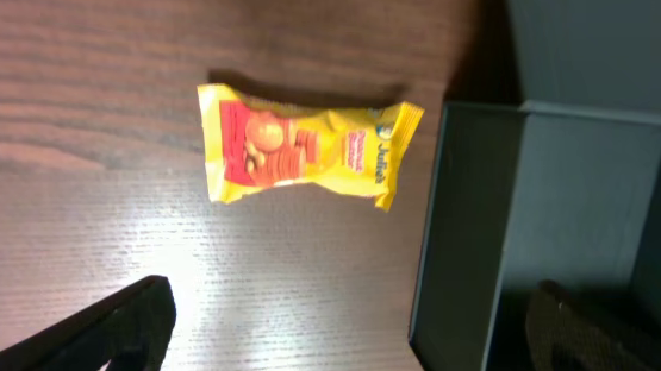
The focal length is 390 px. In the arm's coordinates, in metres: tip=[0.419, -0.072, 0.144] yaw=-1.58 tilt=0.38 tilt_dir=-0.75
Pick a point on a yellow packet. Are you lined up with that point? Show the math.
Yellow packet: at (278, 144)
Spot straight below the gripper: (288, 184)
Gap right in the picture: about -0.005 m
Gap up in the picture: about 0.021 m
Picture right, in the arm's axes = (cos(yaw), sin(yaw)) = (cos(-1.58), sin(-1.58)) = (-0.009, -1.000)
Picture up, in the arm's axes = (-sin(yaw), cos(yaw)) = (1.000, -0.009)
Move = gap right * picture right + gap up * picture up = -0.005 * (-0.009, -1.000) + 0.021 * (1.000, -0.009) = (0.021, 0.005) m
Target = tip + move = (0.419, -0.072) + (0.021, 0.005) = (0.440, -0.067) m
Distance to move = sqrt(0.021^2 + 0.005^2) = 0.022 m
Lined up (within 0.02 m)? 0.022 >= 0.02, so no
